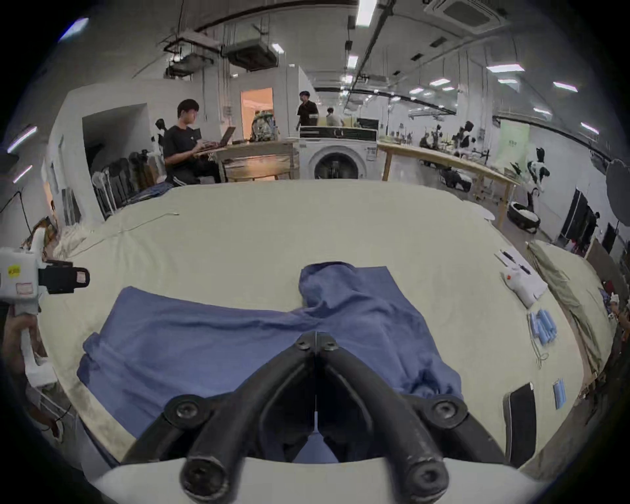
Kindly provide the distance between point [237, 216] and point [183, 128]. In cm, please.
The actual distance between point [237, 216] and point [183, 128] is close to 163.4 cm.
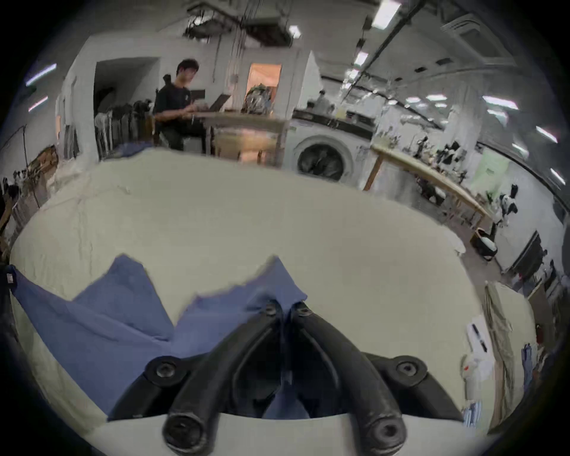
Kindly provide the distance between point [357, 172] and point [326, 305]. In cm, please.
The actual distance between point [357, 172] and point [326, 305] is close to 111.0 cm.
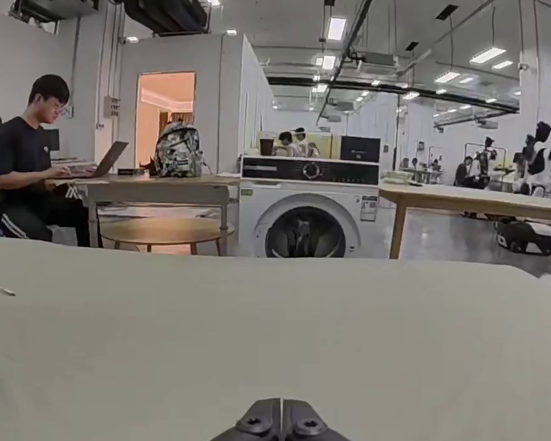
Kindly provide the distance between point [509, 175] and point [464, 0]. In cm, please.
The actual distance between point [509, 175] and point [464, 0] is close to 487.5 cm.
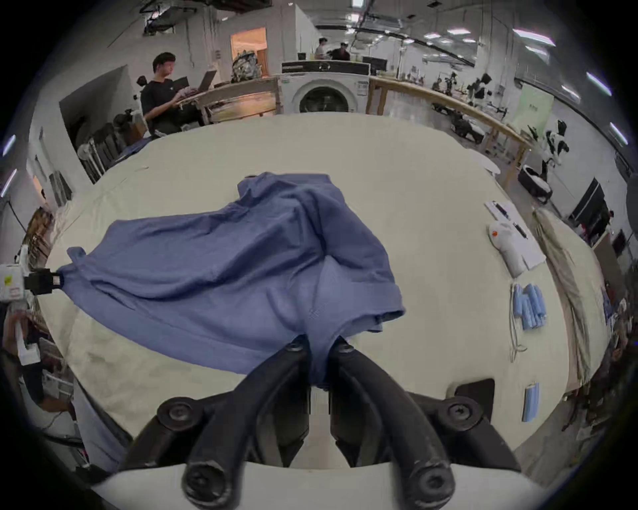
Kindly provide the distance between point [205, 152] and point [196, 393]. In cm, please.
The actual distance between point [205, 152] and point [196, 393] is close to 65.6 cm.
